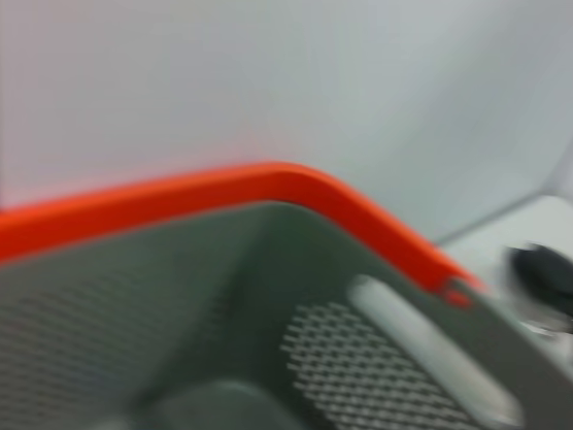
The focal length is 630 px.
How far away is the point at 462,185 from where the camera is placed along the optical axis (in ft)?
2.143

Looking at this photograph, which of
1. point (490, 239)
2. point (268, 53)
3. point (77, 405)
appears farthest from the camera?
point (490, 239)

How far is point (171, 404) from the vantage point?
44.3 centimetres

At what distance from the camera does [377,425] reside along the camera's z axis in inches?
15.84

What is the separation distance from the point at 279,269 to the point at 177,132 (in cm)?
12.9

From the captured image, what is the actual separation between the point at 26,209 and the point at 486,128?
0.455 metres

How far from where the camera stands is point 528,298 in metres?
0.480

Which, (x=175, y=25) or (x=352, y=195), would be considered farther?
(x=352, y=195)

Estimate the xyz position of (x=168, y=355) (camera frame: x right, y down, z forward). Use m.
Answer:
(-0.079, 0.094, 0.424)

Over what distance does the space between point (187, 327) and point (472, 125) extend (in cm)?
32.9

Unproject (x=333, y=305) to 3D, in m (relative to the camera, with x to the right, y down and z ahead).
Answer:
(0.030, 0.058, 0.400)

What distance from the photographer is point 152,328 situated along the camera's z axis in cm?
39.3

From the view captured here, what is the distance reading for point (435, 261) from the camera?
13.51 inches

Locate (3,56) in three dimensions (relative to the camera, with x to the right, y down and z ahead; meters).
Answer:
(-0.107, -0.060, 0.240)

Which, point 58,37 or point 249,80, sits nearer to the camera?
point 58,37

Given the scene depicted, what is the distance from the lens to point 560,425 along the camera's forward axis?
1.008 feet

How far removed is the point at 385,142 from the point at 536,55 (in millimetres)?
203

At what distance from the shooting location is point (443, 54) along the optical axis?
1.527 ft

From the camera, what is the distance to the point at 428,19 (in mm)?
421

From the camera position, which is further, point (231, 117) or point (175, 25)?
point (231, 117)

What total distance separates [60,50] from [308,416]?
0.301 m

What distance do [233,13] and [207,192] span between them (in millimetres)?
98

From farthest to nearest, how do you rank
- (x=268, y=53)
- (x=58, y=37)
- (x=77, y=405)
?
(x=77, y=405), (x=268, y=53), (x=58, y=37)
